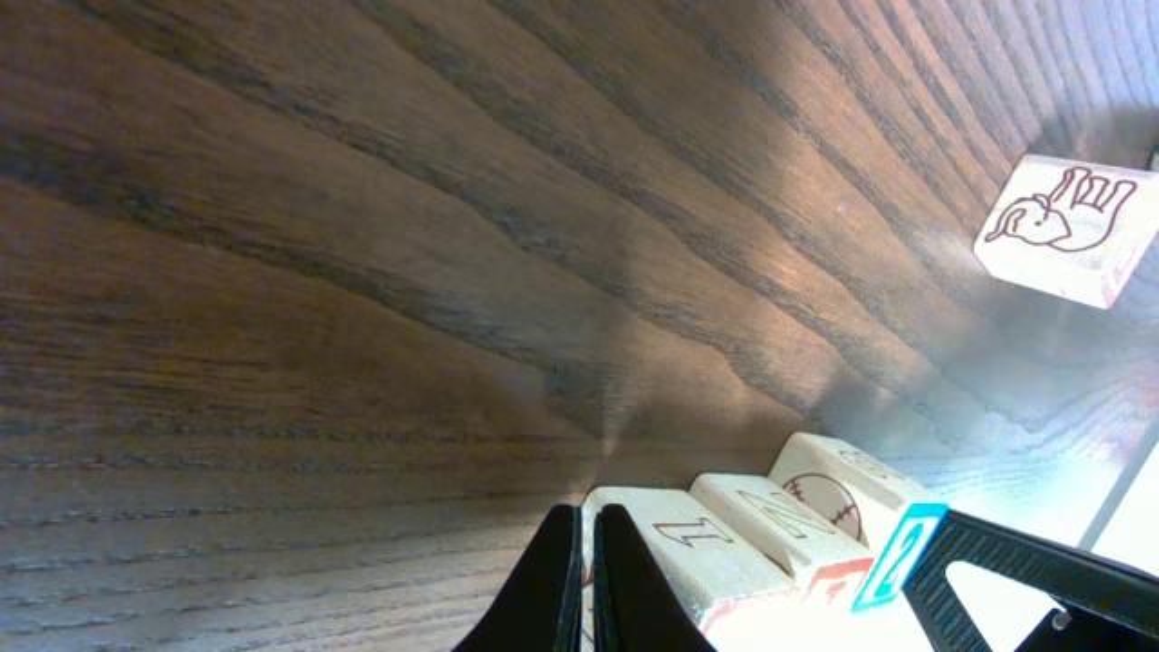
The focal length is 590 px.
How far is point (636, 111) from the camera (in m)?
0.082
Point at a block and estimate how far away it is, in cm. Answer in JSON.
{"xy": [1072, 223], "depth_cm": 15.1}
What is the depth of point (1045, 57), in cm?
15.0
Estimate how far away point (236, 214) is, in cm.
5.8
